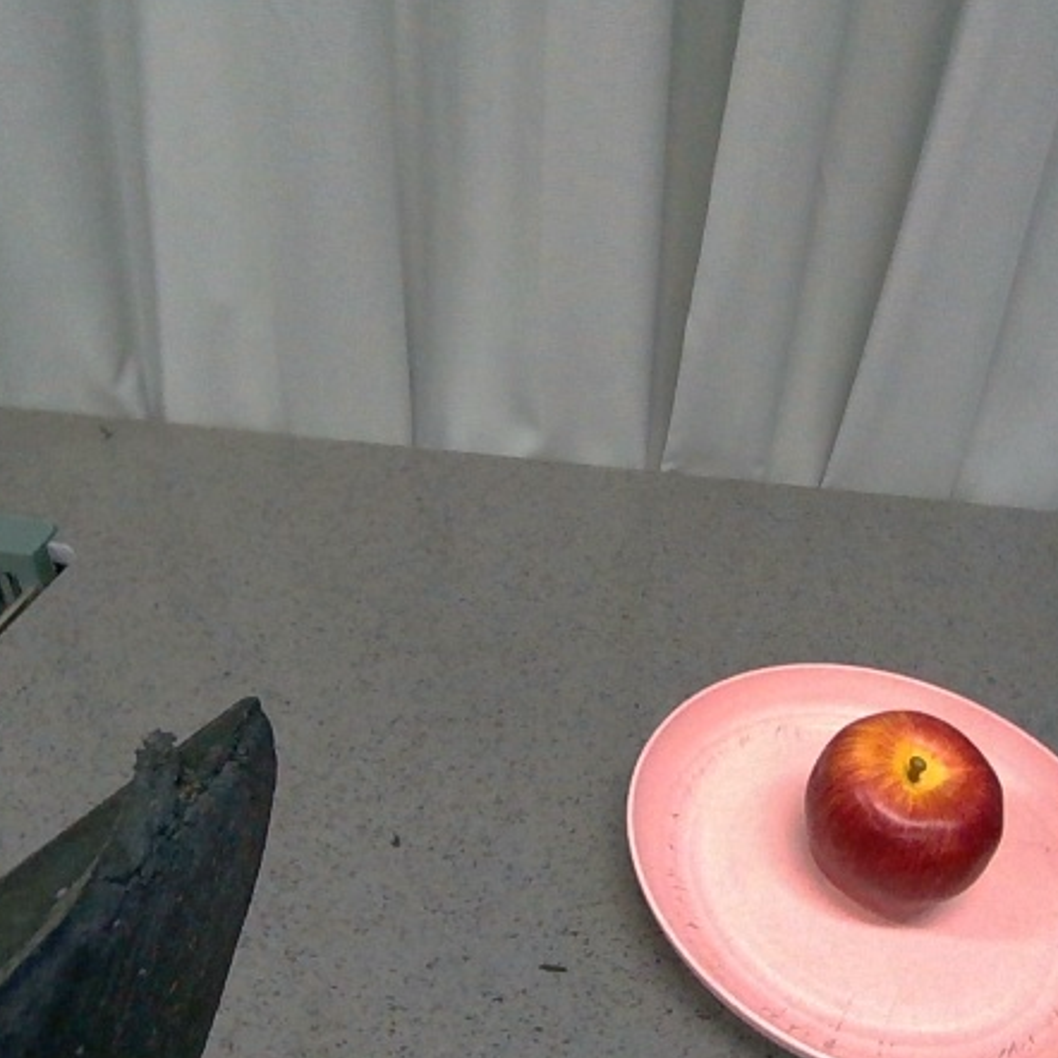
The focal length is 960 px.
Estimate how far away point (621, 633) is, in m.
0.582
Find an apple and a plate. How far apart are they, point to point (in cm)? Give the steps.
Apple: pixel (903, 798), depth ≈ 38.4 cm
Plate: pixel (989, 999), depth ≈ 38.3 cm
Offset in the image plane ≈ 8.9 cm
Depth offset = 38.4 − 38.3 = 0.1 cm
Total distance = √(offset in the image plane² + depth offset²) = √(8.9² + 0.1²) = 8.9 cm
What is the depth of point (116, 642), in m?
0.550
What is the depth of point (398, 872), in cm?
42.4
